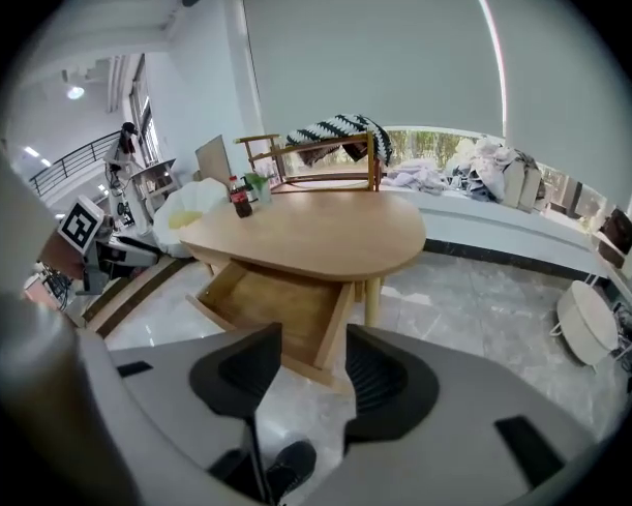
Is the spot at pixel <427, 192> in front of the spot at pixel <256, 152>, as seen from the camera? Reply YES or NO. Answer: YES
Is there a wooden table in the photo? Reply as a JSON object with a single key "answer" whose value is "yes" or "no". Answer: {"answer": "yes"}
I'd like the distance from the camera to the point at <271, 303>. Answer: 14.4in
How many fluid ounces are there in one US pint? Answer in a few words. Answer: 16 fluid ounces
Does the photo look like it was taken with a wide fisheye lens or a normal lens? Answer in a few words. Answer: A wide fisheye lens
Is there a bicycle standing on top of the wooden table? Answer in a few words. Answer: No, there isn't
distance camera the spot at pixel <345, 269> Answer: 10.6in
